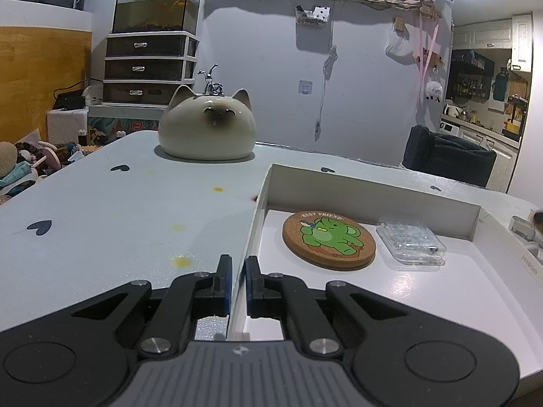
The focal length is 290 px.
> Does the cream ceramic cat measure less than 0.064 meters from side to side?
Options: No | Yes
No
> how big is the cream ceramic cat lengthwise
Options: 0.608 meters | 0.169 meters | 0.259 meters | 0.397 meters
0.169 meters
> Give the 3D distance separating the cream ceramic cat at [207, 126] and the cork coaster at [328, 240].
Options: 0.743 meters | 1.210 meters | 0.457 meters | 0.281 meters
0.281 meters
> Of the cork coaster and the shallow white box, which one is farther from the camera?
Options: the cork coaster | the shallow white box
the shallow white box
